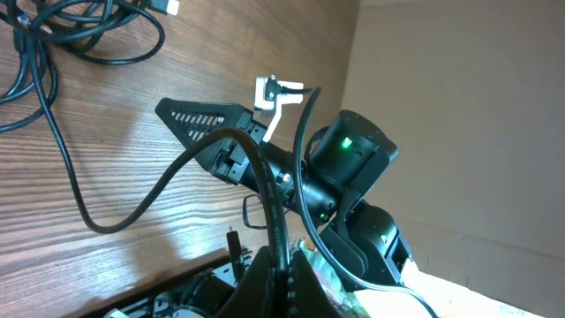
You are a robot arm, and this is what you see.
Q: Checking: how far is the spot at pixel (45, 120) from my camera right now in m?
A: approximately 0.29 m
Q: Checking: how far is the spot at pixel (299, 13) from my camera right now in m?
A: approximately 0.63 m
Q: Checking: how far is the spot at pixel (312, 12) from my camera right now in m?
A: approximately 0.68 m
Q: Checking: how far is the spot at pixel (425, 124) from my camera right now in m?
A: approximately 0.79 m
Q: Checking: how far is the spot at pixel (470, 228) from my camera right now in m?
A: approximately 0.74 m
Q: Checking: how far is the spot at pixel (149, 268) from my camera right now in m?
A: approximately 0.44 m
